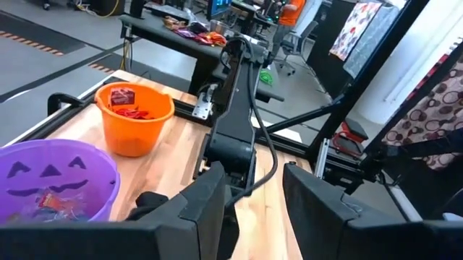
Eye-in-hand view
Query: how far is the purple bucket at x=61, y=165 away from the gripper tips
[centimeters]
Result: 40.7 centimeters
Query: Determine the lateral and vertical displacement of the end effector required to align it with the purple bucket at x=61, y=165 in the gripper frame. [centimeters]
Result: left: 29.7 centimeters, then down: 12.9 centimeters
